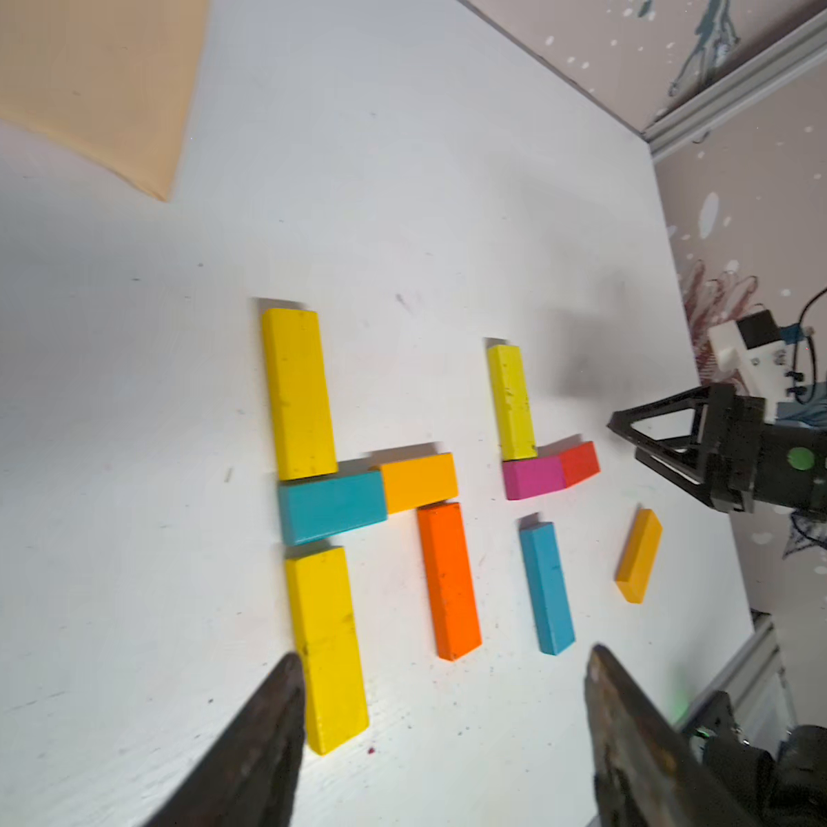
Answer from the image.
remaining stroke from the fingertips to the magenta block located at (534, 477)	9.9 inches
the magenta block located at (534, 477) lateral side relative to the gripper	Right
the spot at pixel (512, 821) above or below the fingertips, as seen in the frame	Below
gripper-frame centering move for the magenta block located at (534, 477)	Right by 3.0 inches and down by 5.2 inches
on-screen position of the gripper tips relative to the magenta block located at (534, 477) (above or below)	Below
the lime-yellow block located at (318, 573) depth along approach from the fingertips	4.8 inches
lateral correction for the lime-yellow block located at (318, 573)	Left
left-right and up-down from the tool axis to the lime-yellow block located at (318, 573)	Left by 2.6 inches and down by 3.8 inches
